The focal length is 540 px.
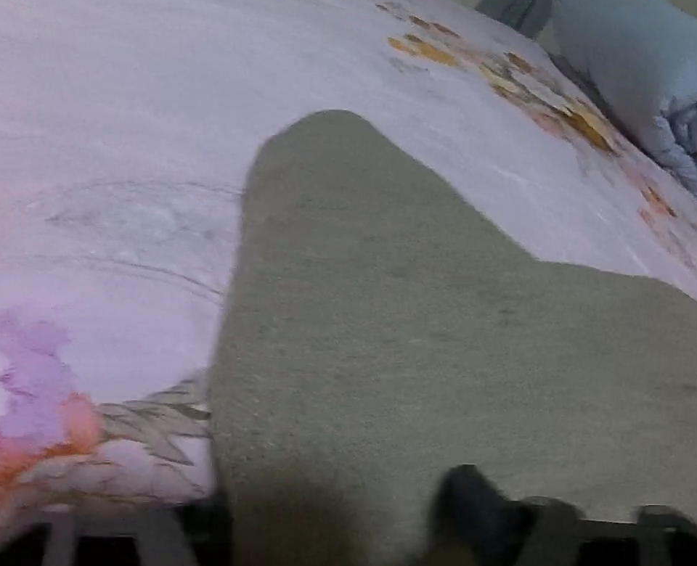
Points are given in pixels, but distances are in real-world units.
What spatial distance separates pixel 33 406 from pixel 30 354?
1.9 centimetres

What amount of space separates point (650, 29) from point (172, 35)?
898 millimetres

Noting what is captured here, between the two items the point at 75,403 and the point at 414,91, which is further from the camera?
the point at 414,91

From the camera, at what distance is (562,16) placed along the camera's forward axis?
3.627 ft

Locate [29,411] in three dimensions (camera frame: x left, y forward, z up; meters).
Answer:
(0.092, 0.133, -0.034)

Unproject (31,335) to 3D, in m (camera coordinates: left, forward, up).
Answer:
(0.101, 0.152, -0.014)

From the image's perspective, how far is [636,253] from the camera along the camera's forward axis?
0.455 m

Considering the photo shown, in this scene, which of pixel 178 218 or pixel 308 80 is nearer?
pixel 178 218

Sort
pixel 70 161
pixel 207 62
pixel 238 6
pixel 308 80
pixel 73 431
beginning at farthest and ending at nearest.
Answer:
pixel 238 6
pixel 308 80
pixel 207 62
pixel 70 161
pixel 73 431

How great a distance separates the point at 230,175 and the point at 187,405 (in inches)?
5.46

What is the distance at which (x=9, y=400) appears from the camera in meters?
0.133

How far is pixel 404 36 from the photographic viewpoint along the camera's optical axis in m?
0.591

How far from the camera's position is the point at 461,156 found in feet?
1.328

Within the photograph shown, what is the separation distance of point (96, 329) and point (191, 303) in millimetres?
38

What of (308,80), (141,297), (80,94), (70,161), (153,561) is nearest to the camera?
(153,561)

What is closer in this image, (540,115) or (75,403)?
(75,403)

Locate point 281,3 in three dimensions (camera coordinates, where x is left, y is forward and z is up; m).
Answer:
(0.067, 0.493, 0.282)

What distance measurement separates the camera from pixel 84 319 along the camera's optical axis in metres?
0.166

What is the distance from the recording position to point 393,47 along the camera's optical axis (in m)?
0.533

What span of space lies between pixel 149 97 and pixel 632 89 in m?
0.884

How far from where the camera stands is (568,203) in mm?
447

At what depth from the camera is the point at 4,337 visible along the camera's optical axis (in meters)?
0.147

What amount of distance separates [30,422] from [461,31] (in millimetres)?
859
